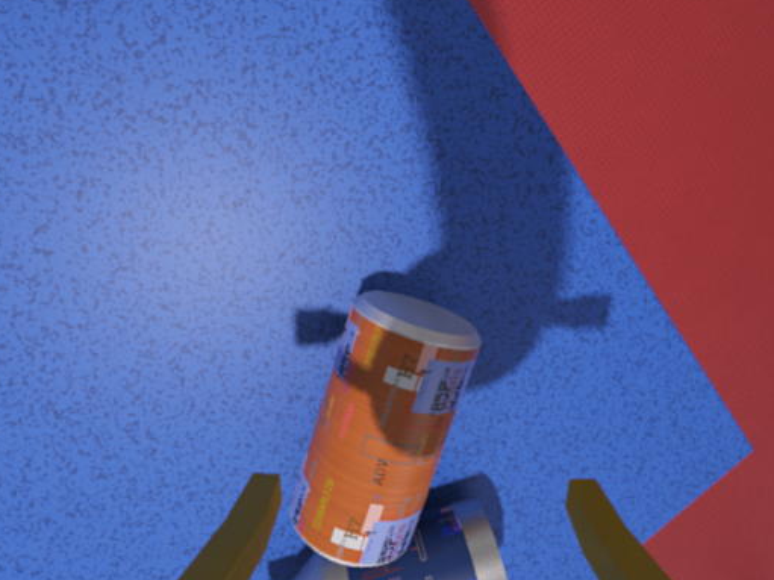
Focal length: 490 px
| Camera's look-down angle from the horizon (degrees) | 73 |
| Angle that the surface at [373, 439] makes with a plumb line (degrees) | 70 |
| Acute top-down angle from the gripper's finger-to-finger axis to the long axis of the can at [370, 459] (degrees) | 73 |
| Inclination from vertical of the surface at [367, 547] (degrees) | 87 |
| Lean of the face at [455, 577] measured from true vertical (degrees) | 57 |
